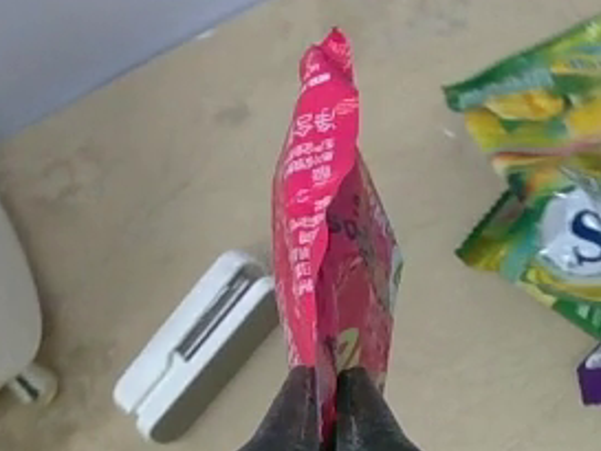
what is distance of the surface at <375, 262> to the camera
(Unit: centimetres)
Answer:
16.0
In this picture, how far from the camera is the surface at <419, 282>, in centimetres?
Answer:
42.6
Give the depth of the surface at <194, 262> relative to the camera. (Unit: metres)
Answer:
0.491
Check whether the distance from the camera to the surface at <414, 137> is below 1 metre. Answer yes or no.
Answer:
Yes
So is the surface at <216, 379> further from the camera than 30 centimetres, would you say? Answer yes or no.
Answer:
Yes
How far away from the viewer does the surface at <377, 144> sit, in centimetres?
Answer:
46.9
